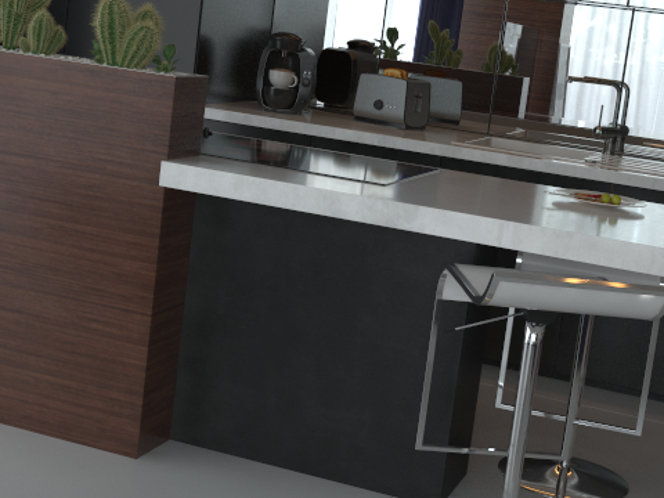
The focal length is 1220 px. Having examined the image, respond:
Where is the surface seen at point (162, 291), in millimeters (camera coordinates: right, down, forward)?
(-422, 104, 3059)

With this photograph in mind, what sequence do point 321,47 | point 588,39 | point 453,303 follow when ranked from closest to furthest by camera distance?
1. point 453,303
2. point 588,39
3. point 321,47

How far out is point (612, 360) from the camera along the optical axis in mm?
4172

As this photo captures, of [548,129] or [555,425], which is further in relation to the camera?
[548,129]

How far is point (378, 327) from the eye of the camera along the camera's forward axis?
3010 mm

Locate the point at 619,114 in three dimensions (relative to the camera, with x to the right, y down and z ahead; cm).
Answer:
(111, -52, 470)

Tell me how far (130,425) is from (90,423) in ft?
0.38

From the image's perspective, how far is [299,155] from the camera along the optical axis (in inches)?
132

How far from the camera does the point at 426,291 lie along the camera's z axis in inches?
116

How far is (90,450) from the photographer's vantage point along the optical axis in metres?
3.12

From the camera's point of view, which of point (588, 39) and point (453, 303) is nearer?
point (453, 303)

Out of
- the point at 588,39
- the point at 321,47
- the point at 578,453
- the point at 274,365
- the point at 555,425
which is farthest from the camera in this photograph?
the point at 321,47

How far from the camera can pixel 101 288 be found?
3066mm

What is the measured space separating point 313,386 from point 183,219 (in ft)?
1.75

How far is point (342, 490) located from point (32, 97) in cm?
125

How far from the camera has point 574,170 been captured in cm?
410

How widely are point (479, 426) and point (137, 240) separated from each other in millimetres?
1260

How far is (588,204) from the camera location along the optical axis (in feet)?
10.2

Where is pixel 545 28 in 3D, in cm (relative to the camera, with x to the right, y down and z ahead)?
(84, -87, 476)

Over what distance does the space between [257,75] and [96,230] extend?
5.91 ft

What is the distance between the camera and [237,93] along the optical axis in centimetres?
496

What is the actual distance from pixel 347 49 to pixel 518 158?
1184 mm

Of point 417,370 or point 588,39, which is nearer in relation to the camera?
point 417,370
